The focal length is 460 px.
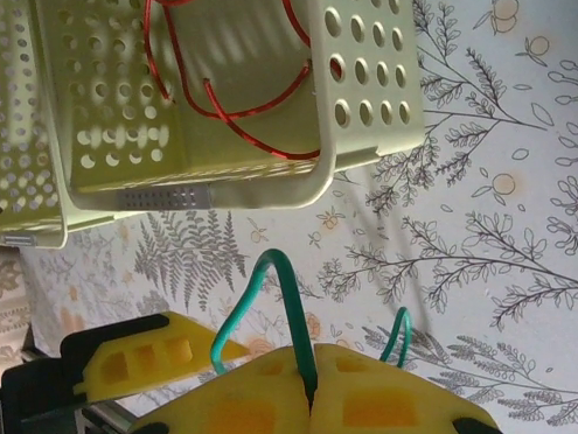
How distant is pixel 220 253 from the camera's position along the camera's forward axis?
0.328m

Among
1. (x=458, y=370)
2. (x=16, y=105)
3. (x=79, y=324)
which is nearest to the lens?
(x=458, y=370)

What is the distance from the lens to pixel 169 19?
1.020 feet

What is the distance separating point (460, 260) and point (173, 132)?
0.707ft

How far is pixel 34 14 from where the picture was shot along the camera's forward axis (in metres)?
0.273

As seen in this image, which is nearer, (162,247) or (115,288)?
(162,247)

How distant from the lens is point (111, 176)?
0.294m

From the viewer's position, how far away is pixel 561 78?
6.39 inches

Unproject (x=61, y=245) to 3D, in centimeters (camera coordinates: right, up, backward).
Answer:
(-14.9, -1.9, -30.3)

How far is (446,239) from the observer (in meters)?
0.206

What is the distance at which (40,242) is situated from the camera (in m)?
0.329

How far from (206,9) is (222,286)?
18.8cm

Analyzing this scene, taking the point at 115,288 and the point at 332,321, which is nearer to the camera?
the point at 332,321

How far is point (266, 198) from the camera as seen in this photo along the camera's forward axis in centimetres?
16.2

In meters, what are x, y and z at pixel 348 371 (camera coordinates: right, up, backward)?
(0.010, -0.026, -0.079)

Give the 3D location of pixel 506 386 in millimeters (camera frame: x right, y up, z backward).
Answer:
(96, -75, -200)

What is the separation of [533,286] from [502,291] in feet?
0.042

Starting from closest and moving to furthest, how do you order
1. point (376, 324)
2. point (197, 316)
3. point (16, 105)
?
1. point (376, 324)
2. point (197, 316)
3. point (16, 105)

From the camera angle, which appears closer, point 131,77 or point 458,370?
point 458,370

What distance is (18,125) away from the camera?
1.483 ft

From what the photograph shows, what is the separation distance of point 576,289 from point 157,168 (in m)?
0.255

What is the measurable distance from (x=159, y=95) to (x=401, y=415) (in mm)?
293

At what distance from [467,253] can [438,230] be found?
0.016 metres
